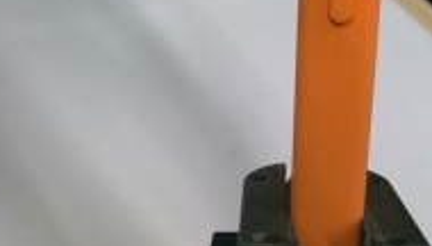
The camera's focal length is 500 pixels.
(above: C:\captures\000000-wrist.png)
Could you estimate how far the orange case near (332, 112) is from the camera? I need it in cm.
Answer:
about 7.6 cm
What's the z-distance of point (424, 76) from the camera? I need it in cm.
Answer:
about 34.3 cm
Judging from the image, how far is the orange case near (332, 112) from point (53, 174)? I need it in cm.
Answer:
about 15.1 cm
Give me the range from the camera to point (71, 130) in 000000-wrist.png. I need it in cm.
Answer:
about 21.8 cm
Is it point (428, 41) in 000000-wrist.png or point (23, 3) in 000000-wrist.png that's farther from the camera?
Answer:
point (428, 41) in 000000-wrist.png
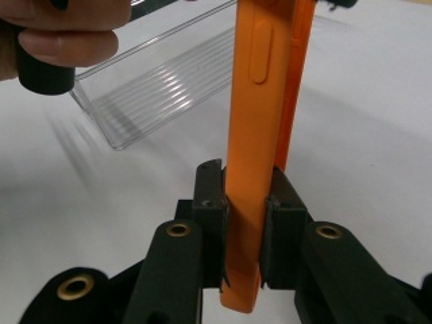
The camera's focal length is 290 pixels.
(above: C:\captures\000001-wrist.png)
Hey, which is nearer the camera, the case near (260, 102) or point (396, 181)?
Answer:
the case near (260, 102)
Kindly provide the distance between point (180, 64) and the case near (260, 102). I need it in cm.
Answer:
about 28.6 cm
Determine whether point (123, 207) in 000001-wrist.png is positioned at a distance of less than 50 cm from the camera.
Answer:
yes
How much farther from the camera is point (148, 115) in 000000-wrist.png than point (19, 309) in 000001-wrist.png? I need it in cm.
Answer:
6.6 cm
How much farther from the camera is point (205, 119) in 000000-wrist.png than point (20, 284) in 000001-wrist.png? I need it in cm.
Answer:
6.3 cm
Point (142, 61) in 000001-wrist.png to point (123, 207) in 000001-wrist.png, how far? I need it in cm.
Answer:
about 17.4 cm
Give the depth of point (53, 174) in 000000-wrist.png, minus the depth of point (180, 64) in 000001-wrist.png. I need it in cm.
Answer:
-13.5 cm
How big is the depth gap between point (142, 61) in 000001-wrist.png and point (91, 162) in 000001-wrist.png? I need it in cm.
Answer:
about 6.2 cm
